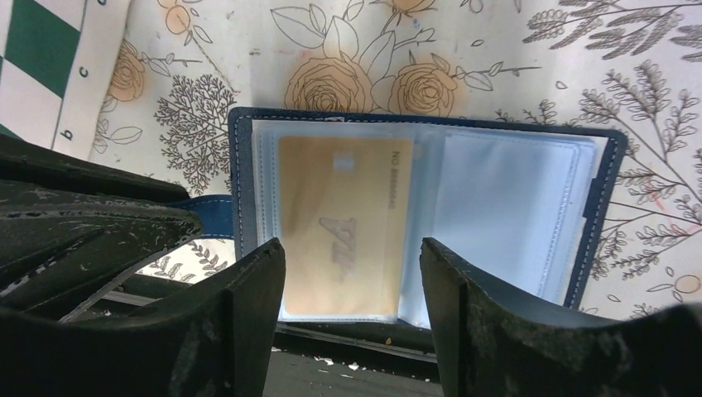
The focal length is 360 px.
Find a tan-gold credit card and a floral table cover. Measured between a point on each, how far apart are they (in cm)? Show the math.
Tan-gold credit card: pixel (344, 174), depth: about 14.7 cm
Floral table cover: pixel (574, 62), depth: about 13.3 cm
Offset across the image: about 9.6 cm
Depth offset = 14.7 - 13.3 = 1.4 cm
Distance = sqrt(offset across the image^2 + depth offset^2) = sqrt(9.6^2 + 1.4^2) = 9.7 cm
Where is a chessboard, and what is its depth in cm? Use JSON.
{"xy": [60, 33], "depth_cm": 17.2}
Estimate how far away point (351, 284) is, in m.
0.166
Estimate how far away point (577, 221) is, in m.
0.143
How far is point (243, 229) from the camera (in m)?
0.156
